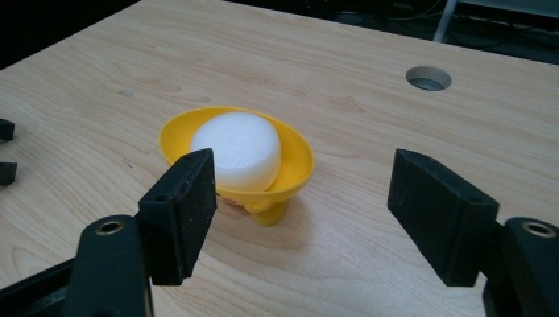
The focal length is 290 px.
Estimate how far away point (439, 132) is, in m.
0.278
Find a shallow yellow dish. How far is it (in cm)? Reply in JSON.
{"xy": [264, 204], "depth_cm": 19.2}
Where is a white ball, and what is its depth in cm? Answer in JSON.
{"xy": [239, 135], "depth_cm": 20.3}
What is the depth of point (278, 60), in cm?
38.5
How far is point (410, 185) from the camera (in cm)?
9.1
